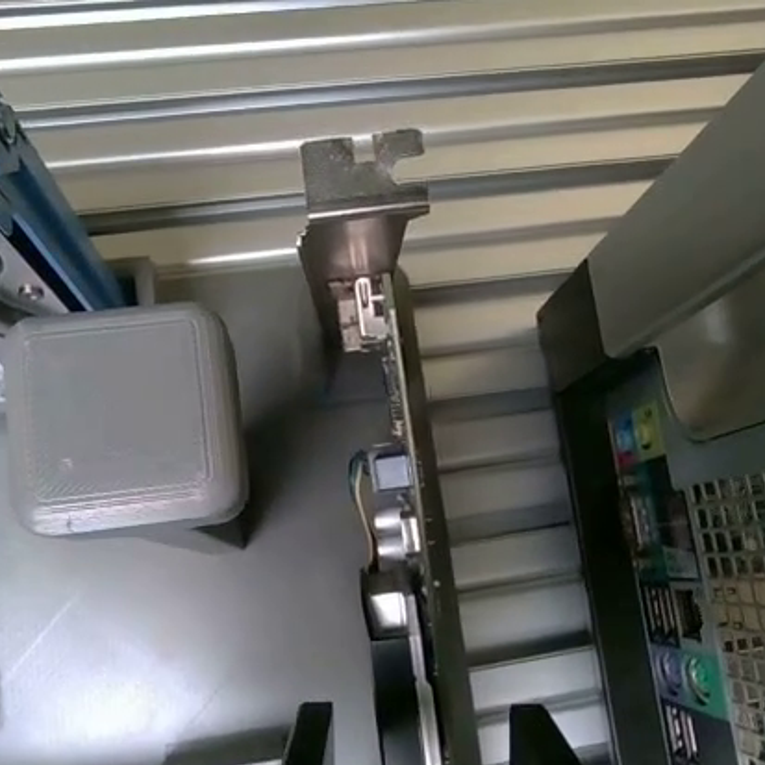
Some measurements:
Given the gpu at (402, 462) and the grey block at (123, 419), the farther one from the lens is the gpu.
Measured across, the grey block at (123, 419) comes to 2.8cm.
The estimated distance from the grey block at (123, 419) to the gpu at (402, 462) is 7.5cm.
